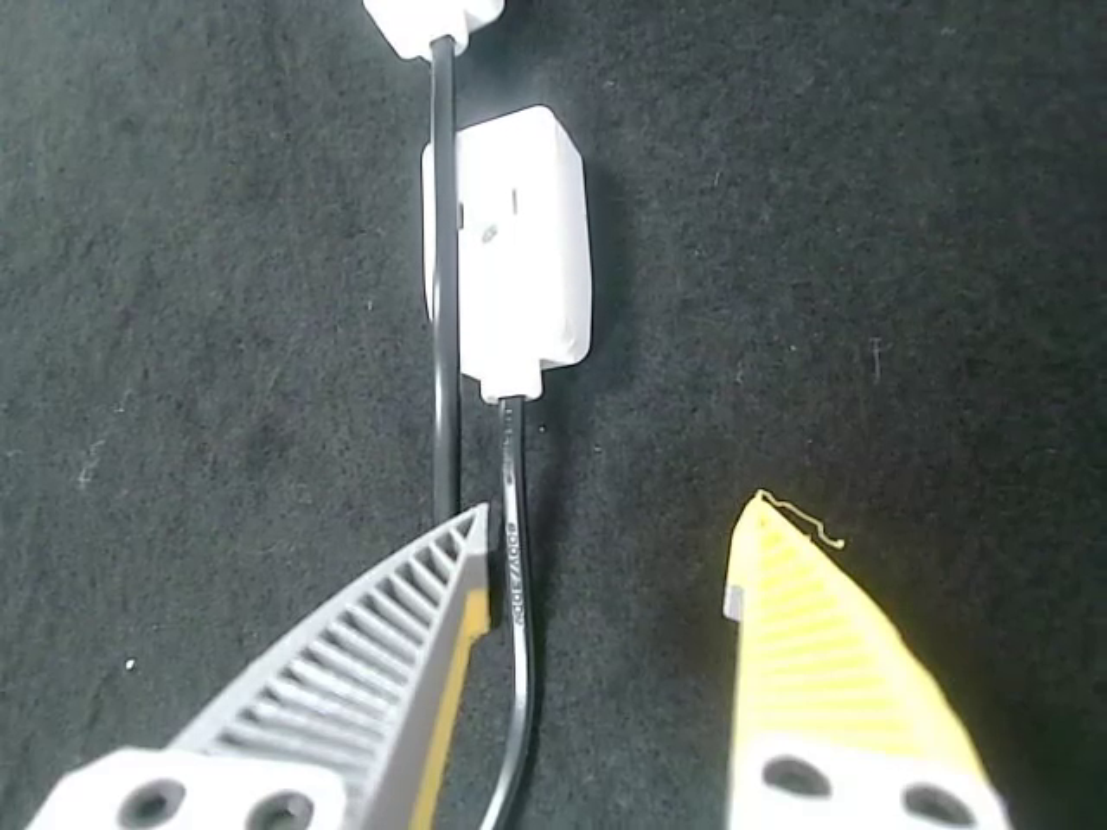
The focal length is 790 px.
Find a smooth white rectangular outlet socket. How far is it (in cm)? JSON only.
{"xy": [524, 260], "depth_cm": 15.0}
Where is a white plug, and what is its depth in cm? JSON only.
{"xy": [417, 33], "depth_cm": 17.5}
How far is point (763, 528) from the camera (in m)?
0.125
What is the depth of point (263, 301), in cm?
19.7
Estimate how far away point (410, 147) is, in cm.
19.0
